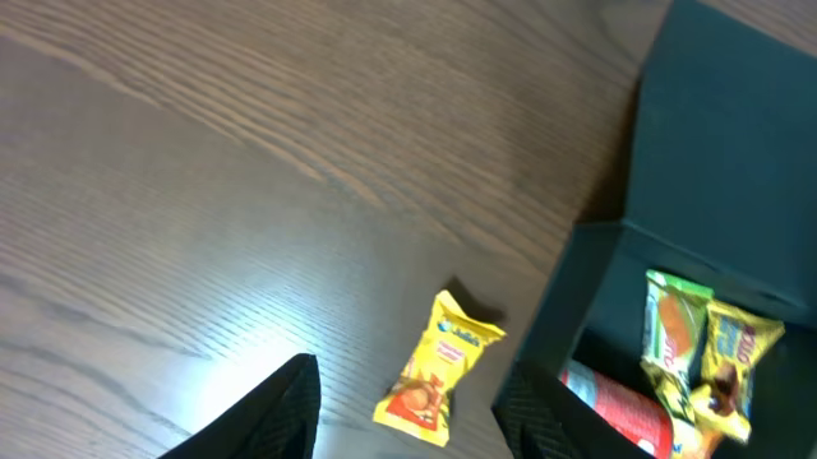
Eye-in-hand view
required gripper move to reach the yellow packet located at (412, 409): right 0 cm, then down 21 cm, then forward 17 cm
